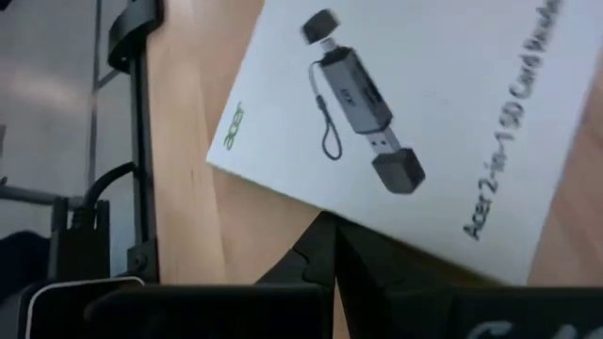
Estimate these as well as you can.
<question>between the spot at (169, 201) and the spot at (528, 66) which is further from camera</question>
<answer>the spot at (169, 201)</answer>
<question>How far off is the spot at (415, 101) from whoever took this picture?</question>
<answer>about 0.089 meters</answer>
<question>Check whether the distance from the camera to the spot at (317, 148) exceeds 0.07 meters. (yes/no)</question>
<answer>yes</answer>
<question>How far from the spot at (95, 48) is the spot at (512, 256)?</question>
<answer>about 0.247 meters</answer>
<question>What's the depth of the spot at (121, 112) in this frame?</question>
<answer>about 0.168 meters</answer>
<question>Which is nearer to the camera, would you say: the spot at (512, 256) or the spot at (95, 48)?</question>
<answer>the spot at (512, 256)</answer>
